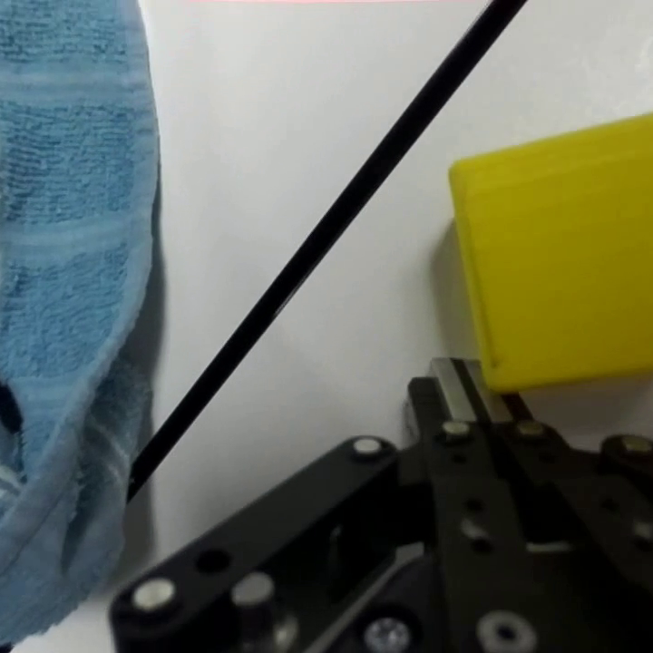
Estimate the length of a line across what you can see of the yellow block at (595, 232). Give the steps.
Actual size: about 4.9 cm
Endpoints: (577, 131), (622, 376)
Size in pixels = sqrt((622 - 577)^2 + (376 - 131)^2) = 249 px
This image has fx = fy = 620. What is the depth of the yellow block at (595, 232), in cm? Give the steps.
Distance from the camera = focal length * actual size / size in pixels = 620 * 4.9 / 249 = 12.2 cm
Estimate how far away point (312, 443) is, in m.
0.191
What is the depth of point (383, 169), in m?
0.184
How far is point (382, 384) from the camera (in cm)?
18.5
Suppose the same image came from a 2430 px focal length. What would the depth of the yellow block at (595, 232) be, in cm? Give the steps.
Distance from the camera = focal length * actual size / size in pixels = 2430 * 4.9 / 249 = 47.8 cm
